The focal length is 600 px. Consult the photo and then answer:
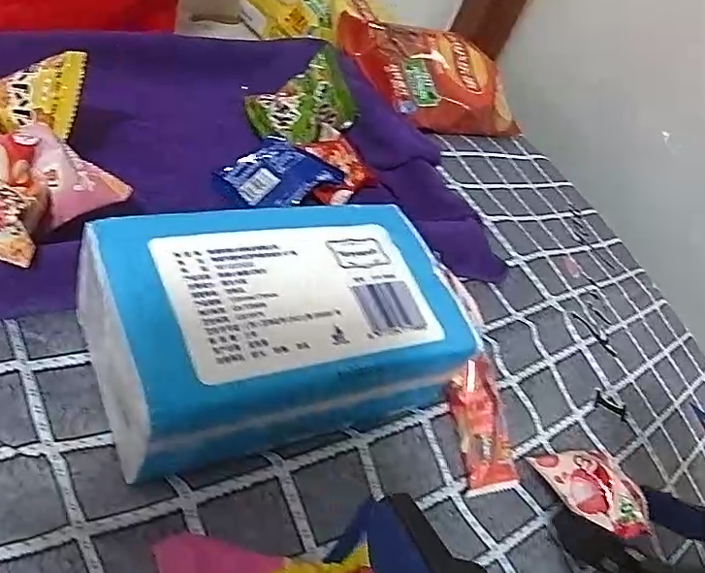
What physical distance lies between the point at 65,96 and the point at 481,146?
1.283 feet

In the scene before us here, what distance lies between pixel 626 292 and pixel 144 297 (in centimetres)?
44.0

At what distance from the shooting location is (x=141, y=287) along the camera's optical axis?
0.199 metres

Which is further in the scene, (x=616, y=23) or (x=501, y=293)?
(x=616, y=23)

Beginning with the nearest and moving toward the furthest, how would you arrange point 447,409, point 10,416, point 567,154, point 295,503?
point 10,416, point 295,503, point 447,409, point 567,154

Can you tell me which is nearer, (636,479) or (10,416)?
(10,416)

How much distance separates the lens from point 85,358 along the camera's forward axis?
23.2 cm

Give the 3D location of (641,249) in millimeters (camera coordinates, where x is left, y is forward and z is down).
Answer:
(-362, 674, -51)

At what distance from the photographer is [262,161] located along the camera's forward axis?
0.335m

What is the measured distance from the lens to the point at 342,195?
36.2cm

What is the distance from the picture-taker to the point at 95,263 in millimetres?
204

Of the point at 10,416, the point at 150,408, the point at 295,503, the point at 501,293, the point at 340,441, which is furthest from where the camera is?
the point at 501,293

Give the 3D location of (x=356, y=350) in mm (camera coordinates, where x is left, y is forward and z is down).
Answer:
(-2, 225, 24)

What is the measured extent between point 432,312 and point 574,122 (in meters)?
0.567

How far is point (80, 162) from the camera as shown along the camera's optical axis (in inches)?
9.68

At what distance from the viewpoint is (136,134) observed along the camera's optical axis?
0.341 m

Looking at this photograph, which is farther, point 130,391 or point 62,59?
point 62,59

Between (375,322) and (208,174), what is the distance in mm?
162

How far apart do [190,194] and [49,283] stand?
11.7cm

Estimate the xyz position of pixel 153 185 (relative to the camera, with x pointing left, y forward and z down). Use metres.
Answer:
(0.109, 0.317, -0.058)

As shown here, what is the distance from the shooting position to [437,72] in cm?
50.5

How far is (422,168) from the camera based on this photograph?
39.9 cm

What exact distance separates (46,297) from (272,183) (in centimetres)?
14.7
